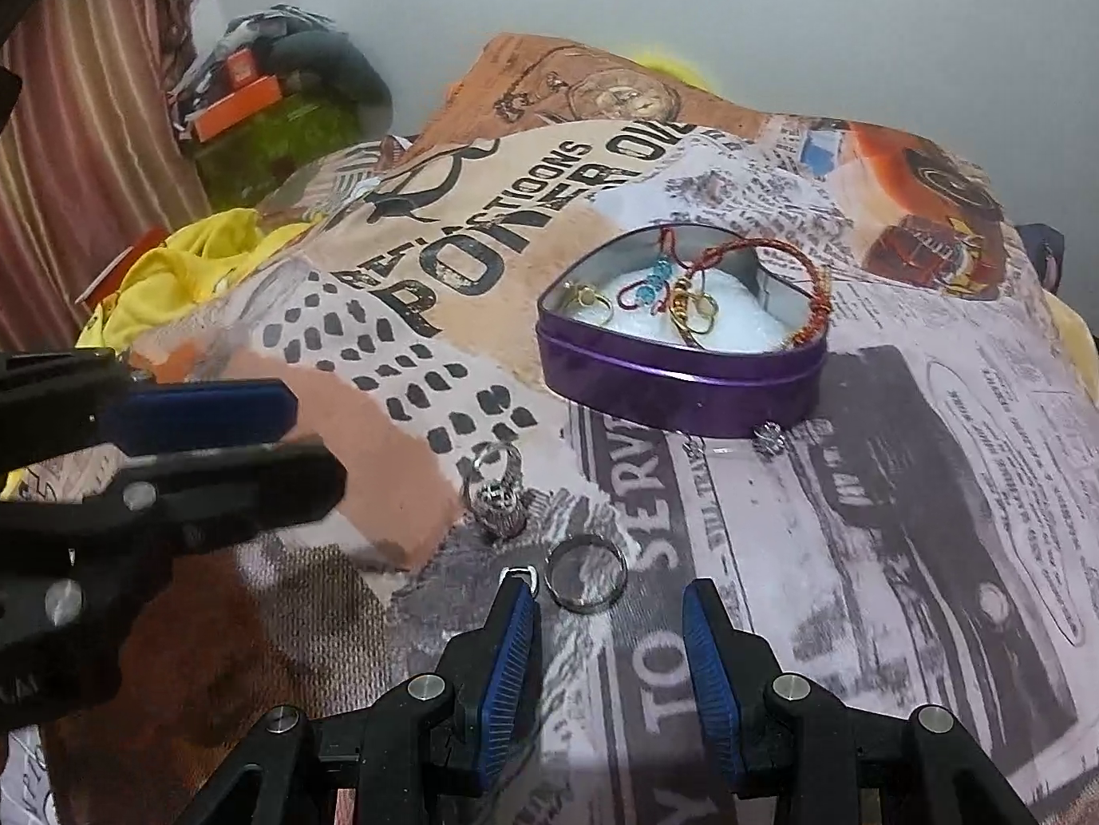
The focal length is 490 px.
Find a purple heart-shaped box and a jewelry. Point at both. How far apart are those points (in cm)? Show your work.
Purple heart-shaped box: at (646, 382), depth ≈ 15.6 cm
Jewelry: at (583, 606), depth ≈ 12.5 cm
Gap in the image plane ≈ 6.6 cm
Depth gap = 15.6 - 12.5 = 3.1 cm
Straight-line distance = sqrt(gap in the image plane^2 + depth gap^2) = sqrt(6.6^2 + 3.1^2) = 7.3 cm
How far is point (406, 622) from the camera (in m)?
0.118
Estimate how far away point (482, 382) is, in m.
0.178
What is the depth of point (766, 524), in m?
0.136
